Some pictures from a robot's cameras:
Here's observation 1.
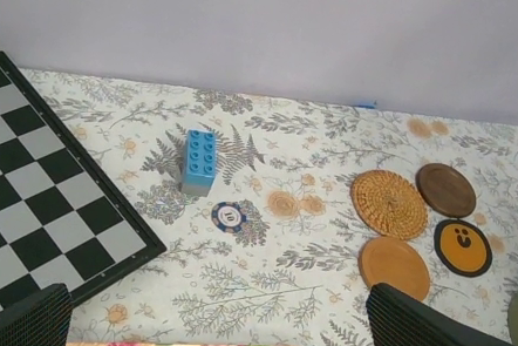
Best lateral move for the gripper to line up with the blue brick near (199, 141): left.
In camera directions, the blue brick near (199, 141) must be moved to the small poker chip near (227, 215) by 3.2 cm right, 8.3 cm down and 0.4 cm forward.
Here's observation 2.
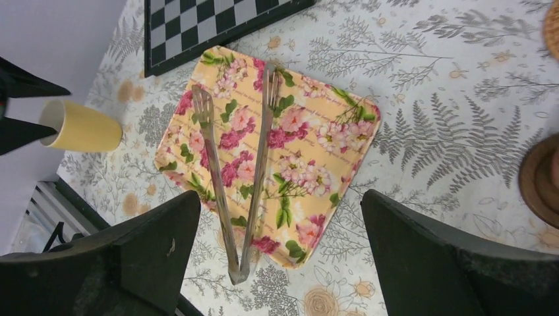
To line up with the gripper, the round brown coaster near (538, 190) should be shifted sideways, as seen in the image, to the left.
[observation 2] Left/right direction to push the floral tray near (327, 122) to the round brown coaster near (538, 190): right.
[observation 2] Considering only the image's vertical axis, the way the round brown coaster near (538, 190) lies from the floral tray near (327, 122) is down.
